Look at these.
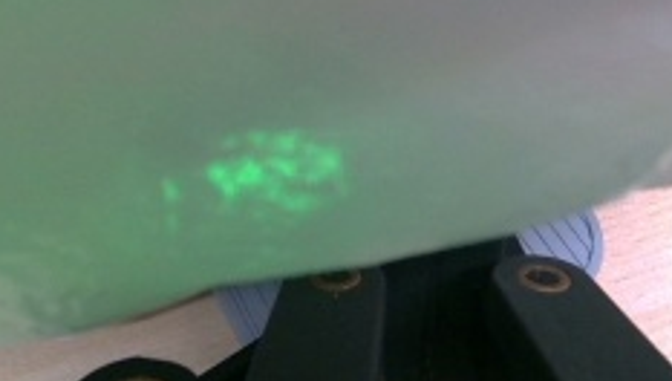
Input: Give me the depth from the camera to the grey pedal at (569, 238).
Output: 10.4 cm
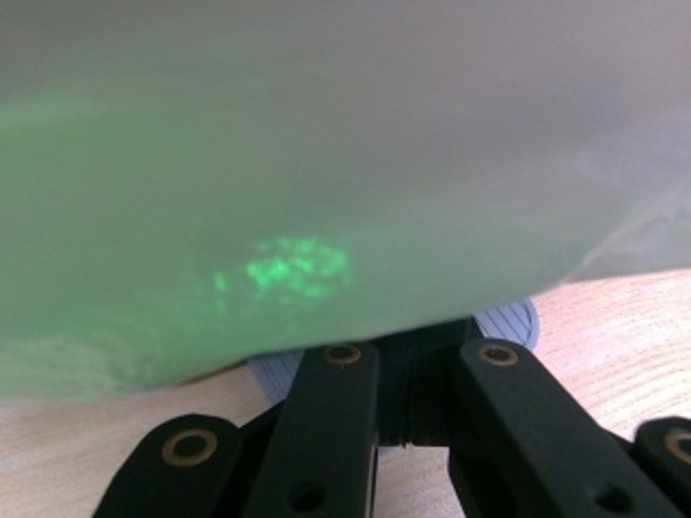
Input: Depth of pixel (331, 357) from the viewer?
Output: 7.5 cm
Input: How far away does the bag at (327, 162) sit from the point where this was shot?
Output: 15.6 cm
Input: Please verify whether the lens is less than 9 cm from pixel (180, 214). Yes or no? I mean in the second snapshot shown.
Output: no
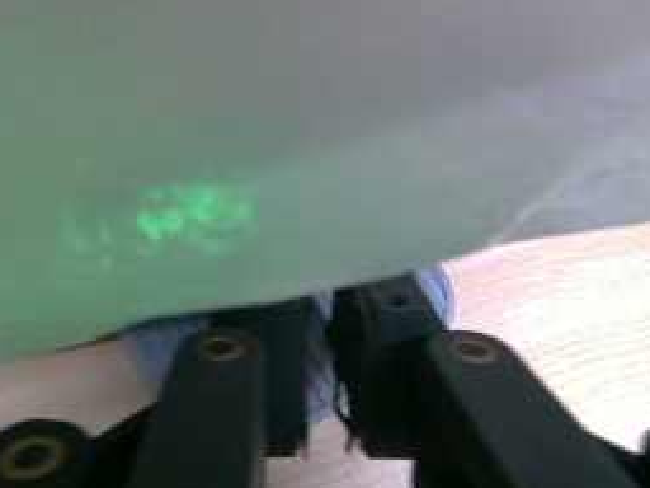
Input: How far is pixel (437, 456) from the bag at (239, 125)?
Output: 10.0 cm
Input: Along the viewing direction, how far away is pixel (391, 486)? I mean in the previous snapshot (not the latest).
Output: 11.0 cm
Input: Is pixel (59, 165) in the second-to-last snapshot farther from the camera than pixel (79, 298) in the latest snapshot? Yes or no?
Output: yes
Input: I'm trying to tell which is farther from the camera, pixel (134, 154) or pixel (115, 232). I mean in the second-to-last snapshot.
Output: pixel (134, 154)
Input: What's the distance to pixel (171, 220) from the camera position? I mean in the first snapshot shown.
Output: 10.9 cm
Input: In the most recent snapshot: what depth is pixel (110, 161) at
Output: 13.0 cm
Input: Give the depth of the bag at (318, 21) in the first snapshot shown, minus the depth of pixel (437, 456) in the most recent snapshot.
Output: 6.6 cm
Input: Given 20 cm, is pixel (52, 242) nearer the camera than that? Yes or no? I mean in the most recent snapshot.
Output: yes
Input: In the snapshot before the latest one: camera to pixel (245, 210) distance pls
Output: 13.9 cm
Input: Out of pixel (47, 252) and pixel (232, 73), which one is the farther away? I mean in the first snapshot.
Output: pixel (232, 73)
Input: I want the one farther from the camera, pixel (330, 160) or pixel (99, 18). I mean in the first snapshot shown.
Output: pixel (99, 18)
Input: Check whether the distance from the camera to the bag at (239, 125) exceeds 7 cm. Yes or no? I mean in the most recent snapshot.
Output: yes
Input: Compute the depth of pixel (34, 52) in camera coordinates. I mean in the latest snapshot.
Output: 15.1 cm
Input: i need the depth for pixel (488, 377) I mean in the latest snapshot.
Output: 7.0 cm
